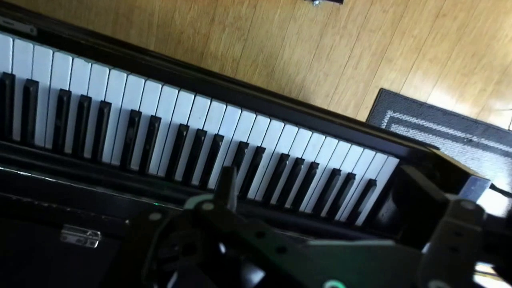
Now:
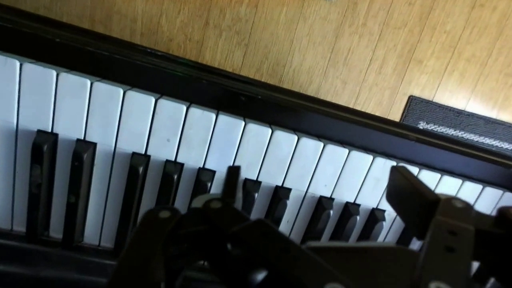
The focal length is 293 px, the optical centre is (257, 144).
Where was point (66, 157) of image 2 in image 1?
[145, 124]
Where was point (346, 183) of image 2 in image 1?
[297, 147]
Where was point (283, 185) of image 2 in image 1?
[261, 145]
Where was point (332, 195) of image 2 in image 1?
[288, 153]
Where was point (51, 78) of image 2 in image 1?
[141, 82]
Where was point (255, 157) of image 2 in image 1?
[245, 129]
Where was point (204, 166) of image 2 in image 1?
[218, 133]
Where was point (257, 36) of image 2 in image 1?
[255, 33]
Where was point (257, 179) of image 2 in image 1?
[247, 141]
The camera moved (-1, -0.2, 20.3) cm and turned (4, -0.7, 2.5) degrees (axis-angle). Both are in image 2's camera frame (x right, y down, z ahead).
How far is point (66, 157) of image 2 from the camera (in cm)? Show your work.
Match in image 1: (145, 124)
Lens distortion: small
Without the rotation = (145, 124) rotated by (-4, 0.7, -2.5) degrees = (149, 149)
Shift in x = 149 - 66 = 83 px
Pixels from centre = 149 - 257 = -108 px
Depth = (focal length * move right - pixels from centre * move ahead) / shift = (293 * (-1) - (-108) * 20.3) / 83 = (-293 - (-2192.4)) / 83 = 1899.4 / 83 = 22.9 cm
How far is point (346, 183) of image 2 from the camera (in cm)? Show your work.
Match in image 1: (297, 147)
Lens distortion: small
Without the rotation = (297, 147) rotated by (-4, 0.7, -2.5) degrees = (301, 166)
Shift in x = 301 - 346 = -45 px
Pixels from centre = 301 - 257 = 44 px
Depth = (focal length * move right - pixels from centre * move ahead) / shift = (293 * (-1) - 44 * 20.3) / (-45) = (-293 - 893.2) / (-45) = -1186.2 / (-45) = 26.4 cm
